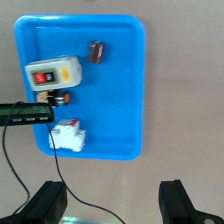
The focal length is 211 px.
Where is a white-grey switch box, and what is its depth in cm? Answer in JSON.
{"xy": [53, 73], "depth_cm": 42.4}
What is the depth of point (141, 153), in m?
0.549
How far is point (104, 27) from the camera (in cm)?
42.5
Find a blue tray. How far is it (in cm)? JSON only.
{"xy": [124, 88], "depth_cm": 47.8}
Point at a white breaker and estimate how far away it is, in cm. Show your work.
Position in the image: (67, 138)
Endpoints: (52, 135), (85, 135)
Size in the image = 85 - 52 = 33 px
Physical size: about 7.9 cm
Distance = focal length * physical size / size in the image = 211 * 7.9 / 33 = 50.5 cm
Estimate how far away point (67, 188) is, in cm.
61.9
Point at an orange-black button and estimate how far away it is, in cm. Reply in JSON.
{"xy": [57, 96], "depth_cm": 47.2}
